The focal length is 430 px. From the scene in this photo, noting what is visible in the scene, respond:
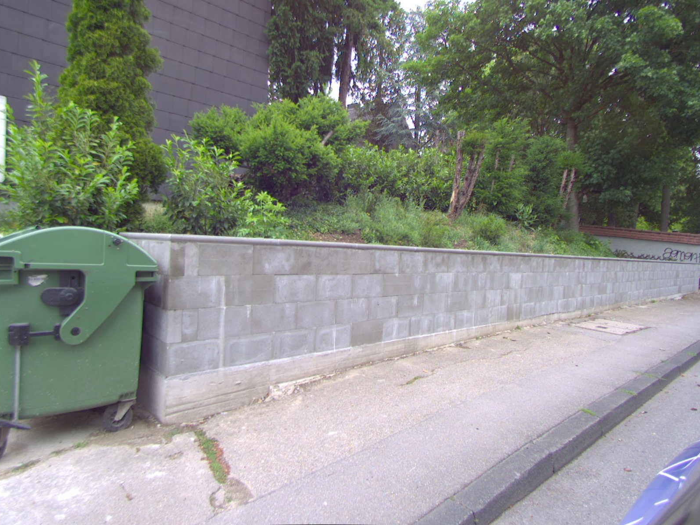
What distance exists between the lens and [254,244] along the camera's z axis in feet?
12.2

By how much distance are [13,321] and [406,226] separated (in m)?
6.07

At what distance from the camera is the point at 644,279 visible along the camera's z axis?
1234cm

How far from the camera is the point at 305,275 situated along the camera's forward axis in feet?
13.6

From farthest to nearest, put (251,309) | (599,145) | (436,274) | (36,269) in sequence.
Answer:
(599,145)
(436,274)
(251,309)
(36,269)

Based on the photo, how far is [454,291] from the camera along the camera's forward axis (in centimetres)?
591

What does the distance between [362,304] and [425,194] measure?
27.2 ft

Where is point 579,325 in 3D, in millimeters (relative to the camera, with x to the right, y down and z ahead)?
(4035, 1067, 7942)

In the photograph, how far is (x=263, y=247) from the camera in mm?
3794

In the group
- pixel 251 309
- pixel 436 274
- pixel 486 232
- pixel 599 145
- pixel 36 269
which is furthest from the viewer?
pixel 599 145

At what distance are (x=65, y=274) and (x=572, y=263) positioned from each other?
28.2 ft

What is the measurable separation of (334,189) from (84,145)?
20.8 feet

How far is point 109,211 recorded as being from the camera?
4203mm

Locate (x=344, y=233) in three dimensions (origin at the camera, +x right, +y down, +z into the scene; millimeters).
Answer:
(-89, -448, 6958)

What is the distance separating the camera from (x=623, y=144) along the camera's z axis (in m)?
18.3

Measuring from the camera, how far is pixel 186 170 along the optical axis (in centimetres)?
479

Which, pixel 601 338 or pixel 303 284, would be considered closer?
pixel 303 284

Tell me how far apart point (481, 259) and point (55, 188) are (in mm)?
5341

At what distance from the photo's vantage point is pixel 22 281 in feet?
8.51

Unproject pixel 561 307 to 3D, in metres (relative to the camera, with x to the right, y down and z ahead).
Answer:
(3.97, 0.81, 8.44)

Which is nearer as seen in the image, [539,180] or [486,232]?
[486,232]

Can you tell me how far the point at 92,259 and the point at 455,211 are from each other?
9.24 metres
